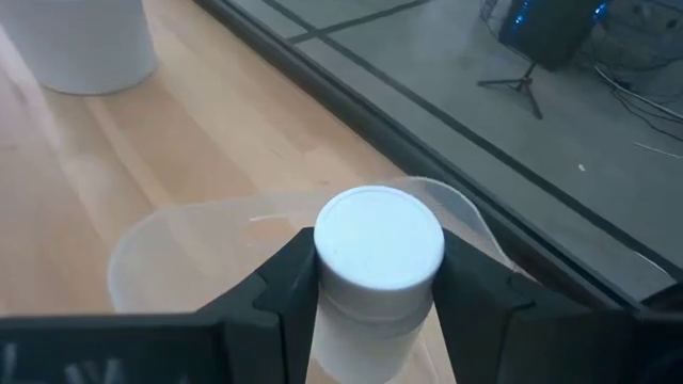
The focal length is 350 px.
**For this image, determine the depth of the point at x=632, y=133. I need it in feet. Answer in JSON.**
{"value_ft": 6.7}

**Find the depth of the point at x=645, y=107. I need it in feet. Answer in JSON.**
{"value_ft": 7.4}

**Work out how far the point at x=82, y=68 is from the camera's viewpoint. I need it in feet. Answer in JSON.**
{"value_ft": 0.8}

